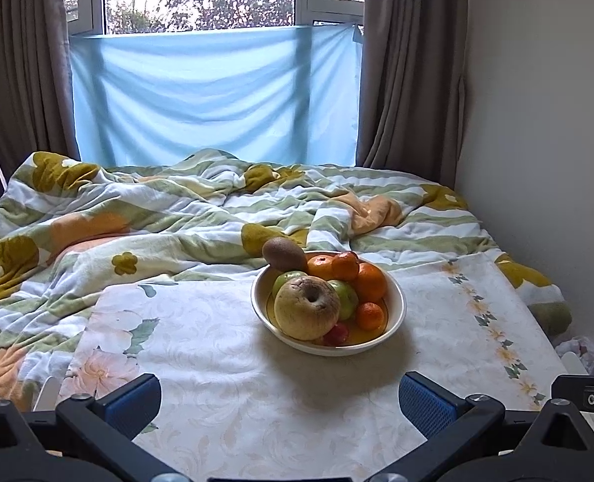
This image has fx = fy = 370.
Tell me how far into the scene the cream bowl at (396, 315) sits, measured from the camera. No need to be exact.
Around 45 cm.
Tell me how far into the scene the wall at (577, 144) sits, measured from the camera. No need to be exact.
Around 80 cm.
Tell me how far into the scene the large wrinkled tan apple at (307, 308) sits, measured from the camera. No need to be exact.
Around 38 cm.
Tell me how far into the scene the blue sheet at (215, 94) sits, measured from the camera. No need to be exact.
Around 153 cm.
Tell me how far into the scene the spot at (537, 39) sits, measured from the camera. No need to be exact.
Around 87 cm.
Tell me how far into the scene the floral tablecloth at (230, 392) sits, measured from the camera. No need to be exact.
Around 37 cm.
